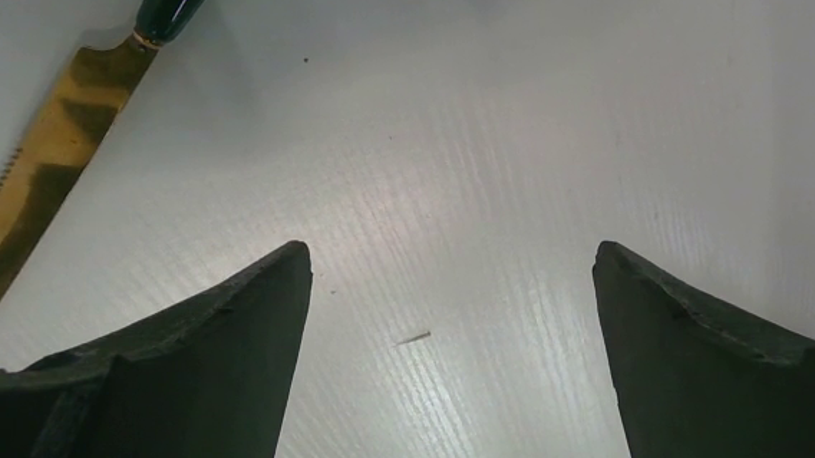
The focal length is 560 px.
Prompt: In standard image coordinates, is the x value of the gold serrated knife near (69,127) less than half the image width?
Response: yes

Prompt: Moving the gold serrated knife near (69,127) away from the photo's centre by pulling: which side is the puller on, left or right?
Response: left

